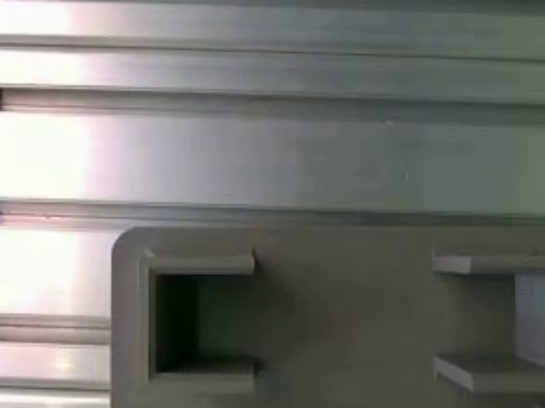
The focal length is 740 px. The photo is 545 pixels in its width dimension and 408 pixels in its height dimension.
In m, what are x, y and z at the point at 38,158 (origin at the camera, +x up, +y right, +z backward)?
(0.016, -0.081, -0.251)

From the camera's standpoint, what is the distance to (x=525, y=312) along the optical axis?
9.40 inches

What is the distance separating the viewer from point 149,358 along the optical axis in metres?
0.20

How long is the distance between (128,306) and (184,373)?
1.79 inches

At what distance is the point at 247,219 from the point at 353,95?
0.06m

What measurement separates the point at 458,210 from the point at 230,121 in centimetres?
8.4

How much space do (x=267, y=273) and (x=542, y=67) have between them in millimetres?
120

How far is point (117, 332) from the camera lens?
0.795ft

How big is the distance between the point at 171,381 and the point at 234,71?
109 millimetres

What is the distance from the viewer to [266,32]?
0.841ft

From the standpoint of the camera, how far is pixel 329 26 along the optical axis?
25.7 cm

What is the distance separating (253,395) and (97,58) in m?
0.13

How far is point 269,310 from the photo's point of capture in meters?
0.24

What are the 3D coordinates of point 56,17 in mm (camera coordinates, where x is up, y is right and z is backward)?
(66, -76, -254)

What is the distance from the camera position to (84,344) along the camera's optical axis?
0.25m

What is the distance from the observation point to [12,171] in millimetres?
250

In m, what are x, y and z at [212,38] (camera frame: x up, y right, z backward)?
(0.058, -0.021, -0.256)

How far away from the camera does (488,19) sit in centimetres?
26.0
